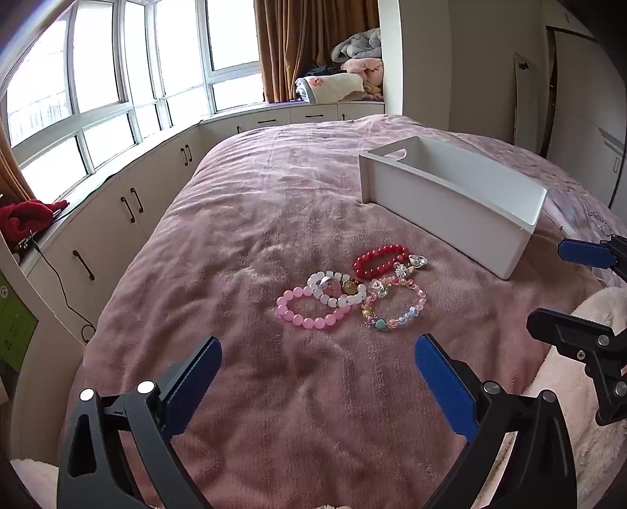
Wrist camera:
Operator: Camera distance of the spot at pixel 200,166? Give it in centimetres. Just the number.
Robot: 73.2
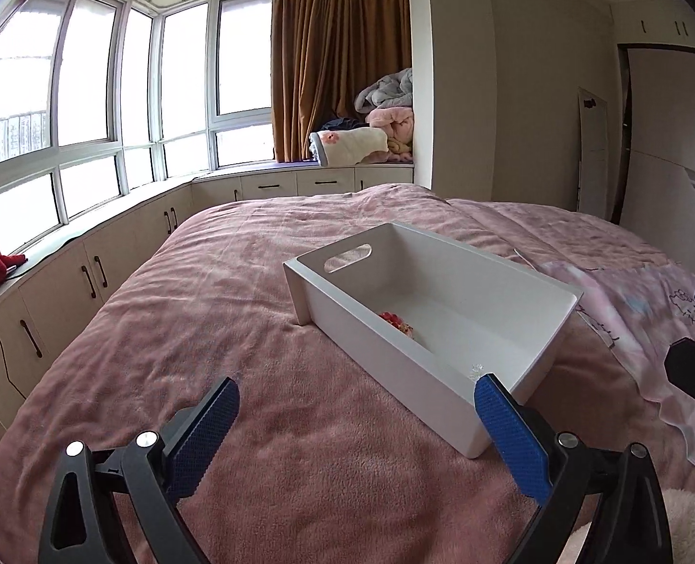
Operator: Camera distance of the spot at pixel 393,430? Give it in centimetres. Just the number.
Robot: 24.5
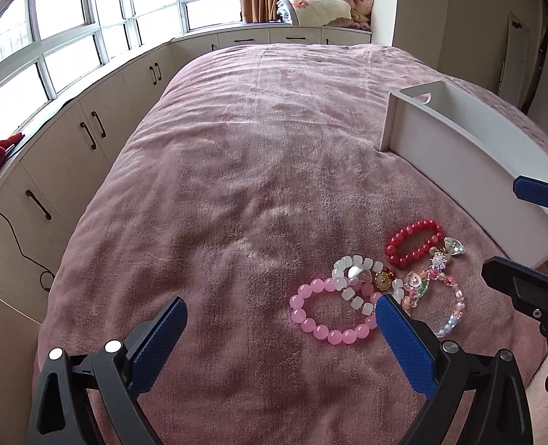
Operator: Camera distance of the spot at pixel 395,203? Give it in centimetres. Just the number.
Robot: 24.0
